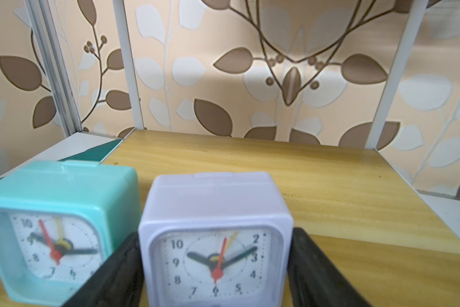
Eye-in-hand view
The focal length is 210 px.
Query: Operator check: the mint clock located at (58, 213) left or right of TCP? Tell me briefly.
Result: Left, judging by the image.
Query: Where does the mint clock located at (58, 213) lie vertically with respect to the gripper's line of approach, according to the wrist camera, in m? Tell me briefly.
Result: Move 0.020m up.
